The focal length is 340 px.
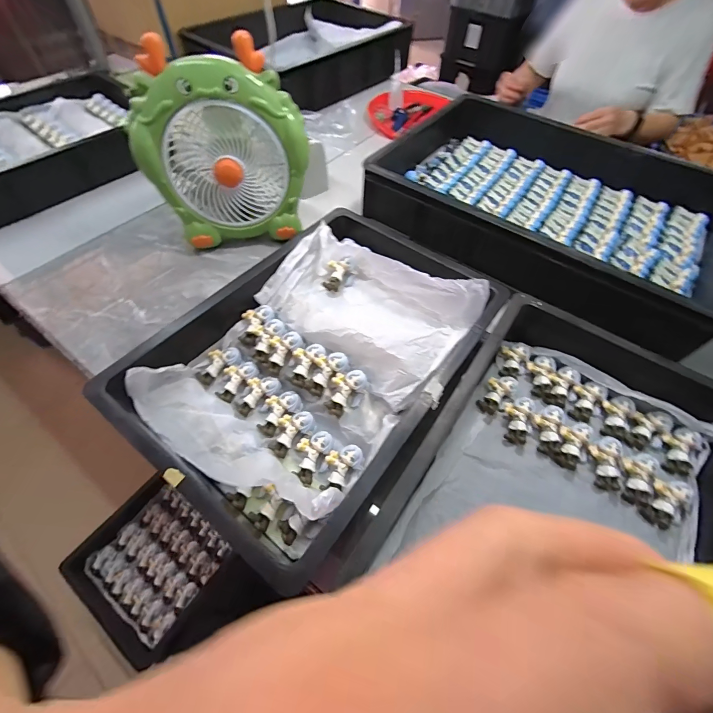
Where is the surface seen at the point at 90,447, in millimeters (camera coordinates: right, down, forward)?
(-1348, 461, 1730)

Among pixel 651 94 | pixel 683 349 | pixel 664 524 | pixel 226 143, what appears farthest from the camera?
pixel 651 94

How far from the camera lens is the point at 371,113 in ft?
3.067

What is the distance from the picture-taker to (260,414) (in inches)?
17.55

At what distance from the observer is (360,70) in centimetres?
98.4

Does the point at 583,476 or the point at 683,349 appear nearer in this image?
the point at 583,476

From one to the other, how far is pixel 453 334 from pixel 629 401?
256mm

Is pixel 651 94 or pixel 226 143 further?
pixel 651 94

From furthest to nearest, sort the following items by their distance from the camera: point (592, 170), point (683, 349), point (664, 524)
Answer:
point (592, 170), point (683, 349), point (664, 524)

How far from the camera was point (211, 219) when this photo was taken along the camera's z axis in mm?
602

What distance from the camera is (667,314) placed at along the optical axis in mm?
447

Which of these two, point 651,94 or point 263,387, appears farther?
point 651,94

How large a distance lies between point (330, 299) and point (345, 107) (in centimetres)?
66.8

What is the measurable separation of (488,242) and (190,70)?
1.584 feet

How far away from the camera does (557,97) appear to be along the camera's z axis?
103.9cm

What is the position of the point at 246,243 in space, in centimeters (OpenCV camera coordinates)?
(-21.2, -21.8, 65.7)

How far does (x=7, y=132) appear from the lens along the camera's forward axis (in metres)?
0.809

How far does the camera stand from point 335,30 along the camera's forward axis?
43.02 inches

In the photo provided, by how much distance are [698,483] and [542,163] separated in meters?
0.652

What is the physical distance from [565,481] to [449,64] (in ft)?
8.547

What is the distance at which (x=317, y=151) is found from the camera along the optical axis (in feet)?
2.283

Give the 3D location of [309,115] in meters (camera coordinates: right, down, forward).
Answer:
(-0.123, -0.622, 0.883)

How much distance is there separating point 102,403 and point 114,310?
0.262 metres
